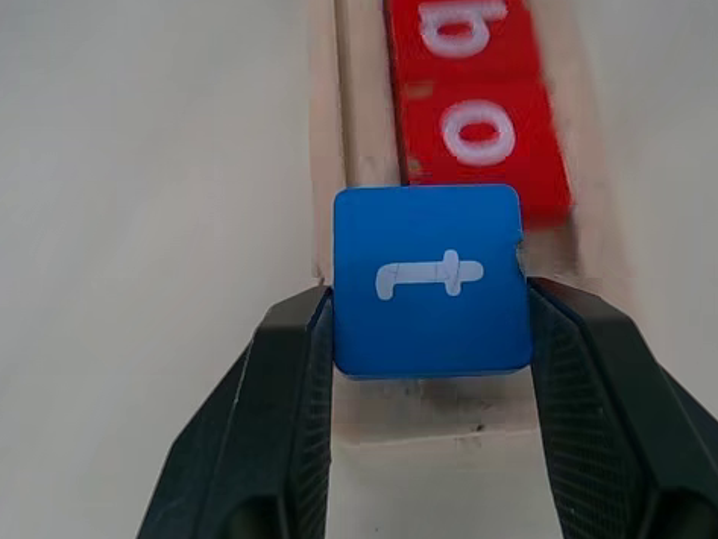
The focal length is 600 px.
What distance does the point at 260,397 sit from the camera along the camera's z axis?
0.225 ft

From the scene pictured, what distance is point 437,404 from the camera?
0.354 feet

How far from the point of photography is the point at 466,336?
0.303 feet

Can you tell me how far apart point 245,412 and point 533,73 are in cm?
8.9

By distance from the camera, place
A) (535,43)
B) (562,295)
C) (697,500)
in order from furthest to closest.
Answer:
1. (535,43)
2. (562,295)
3. (697,500)

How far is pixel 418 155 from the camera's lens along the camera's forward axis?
0.376ft

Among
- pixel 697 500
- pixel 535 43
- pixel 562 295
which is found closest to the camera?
pixel 697 500

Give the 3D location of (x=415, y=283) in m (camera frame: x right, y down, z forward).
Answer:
(0.009, 0.002, 0.095)

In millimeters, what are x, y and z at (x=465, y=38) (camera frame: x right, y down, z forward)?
(22, -48, 122)

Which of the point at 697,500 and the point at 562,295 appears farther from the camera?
the point at 562,295

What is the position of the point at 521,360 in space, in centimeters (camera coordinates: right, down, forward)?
(2.5, 1.4, 9.1)

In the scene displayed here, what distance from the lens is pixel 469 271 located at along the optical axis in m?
0.095

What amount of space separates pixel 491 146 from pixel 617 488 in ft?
0.231

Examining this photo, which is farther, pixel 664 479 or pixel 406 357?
pixel 406 357

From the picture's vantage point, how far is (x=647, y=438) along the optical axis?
59 millimetres

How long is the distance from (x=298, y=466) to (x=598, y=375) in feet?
0.112

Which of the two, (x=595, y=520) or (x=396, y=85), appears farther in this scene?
(x=396, y=85)

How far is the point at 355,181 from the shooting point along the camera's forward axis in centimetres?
12.7

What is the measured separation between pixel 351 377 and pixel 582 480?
0.121 ft

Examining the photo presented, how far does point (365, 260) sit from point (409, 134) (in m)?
0.032

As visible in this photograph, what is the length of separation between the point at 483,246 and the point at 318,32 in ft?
0.237

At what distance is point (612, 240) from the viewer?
12.1 cm

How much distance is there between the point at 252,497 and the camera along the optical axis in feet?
0.195
